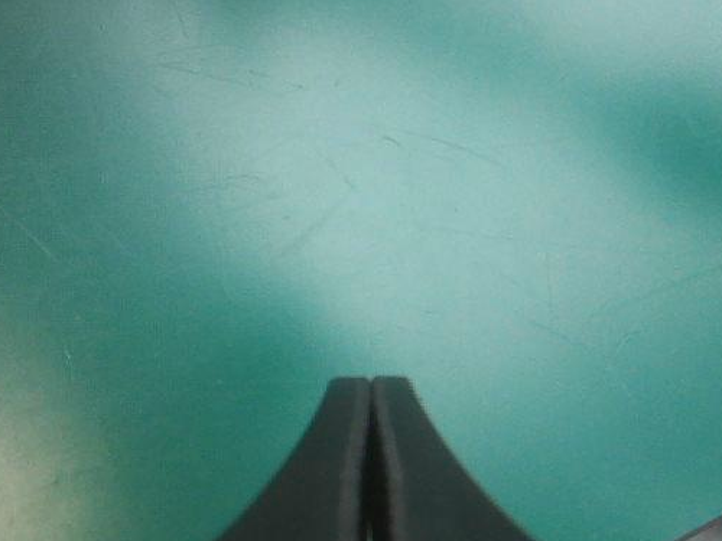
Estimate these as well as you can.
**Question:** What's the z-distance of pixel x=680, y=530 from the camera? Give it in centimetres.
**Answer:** 30.8 centimetres

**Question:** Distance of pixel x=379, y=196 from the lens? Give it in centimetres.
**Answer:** 29.0 centimetres

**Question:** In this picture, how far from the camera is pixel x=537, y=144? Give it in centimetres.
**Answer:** 30.0 centimetres

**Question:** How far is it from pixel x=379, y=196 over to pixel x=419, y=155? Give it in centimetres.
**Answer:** 2.4 centimetres

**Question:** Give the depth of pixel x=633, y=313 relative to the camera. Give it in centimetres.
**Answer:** 30.5 centimetres

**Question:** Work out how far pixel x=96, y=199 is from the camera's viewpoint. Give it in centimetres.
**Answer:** 27.7 centimetres

